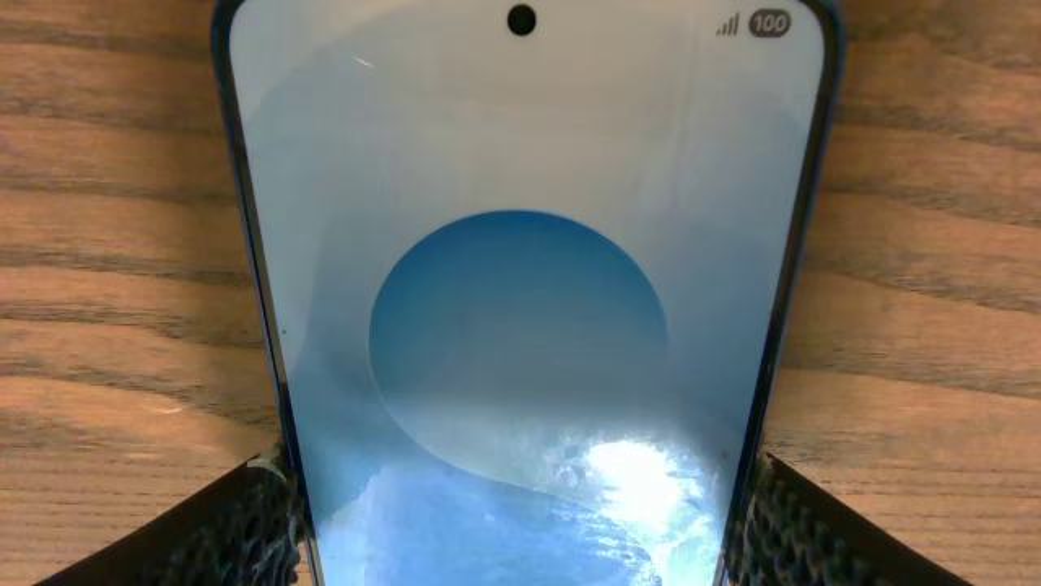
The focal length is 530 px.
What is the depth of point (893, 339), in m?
0.086
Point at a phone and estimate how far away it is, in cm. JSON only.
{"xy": [526, 165], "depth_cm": 6.7}
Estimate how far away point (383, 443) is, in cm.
8.4
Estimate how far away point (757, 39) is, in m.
0.061
